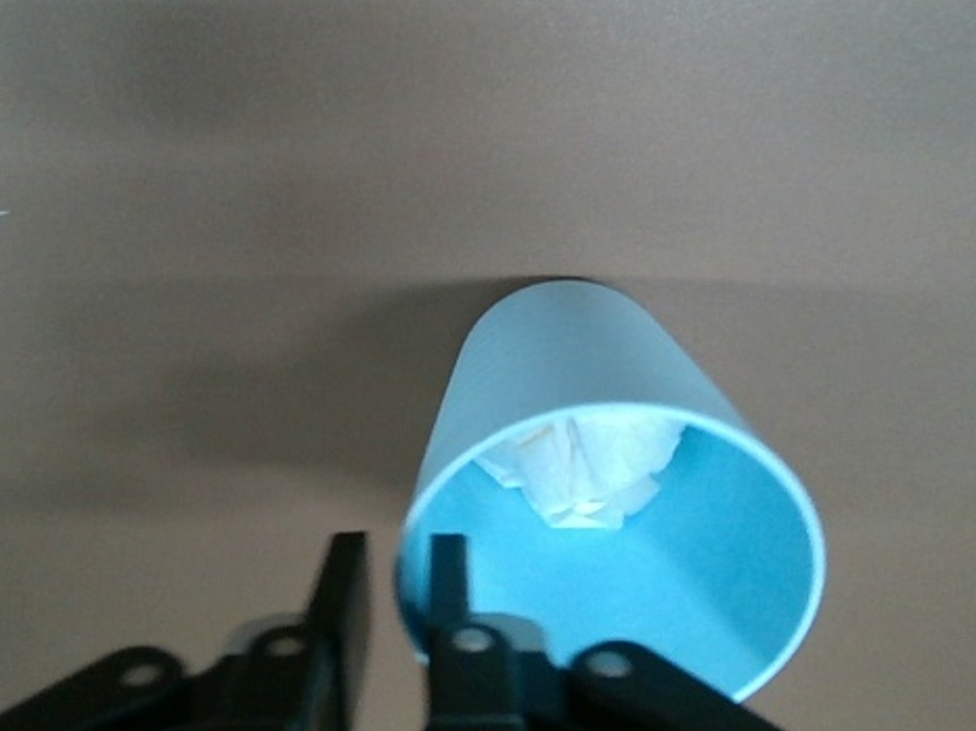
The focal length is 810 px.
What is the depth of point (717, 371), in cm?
22.2
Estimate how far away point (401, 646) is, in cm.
26.1
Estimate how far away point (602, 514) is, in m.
0.203
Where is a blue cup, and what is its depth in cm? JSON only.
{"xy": [711, 579], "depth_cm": 16.8}
